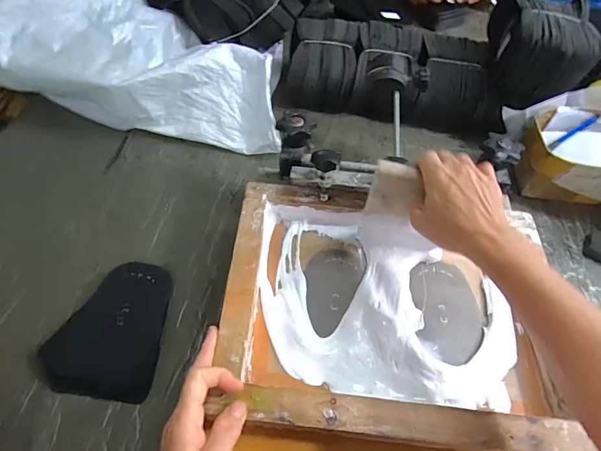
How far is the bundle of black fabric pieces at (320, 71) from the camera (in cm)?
72.3
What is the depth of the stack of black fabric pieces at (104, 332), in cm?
44.9
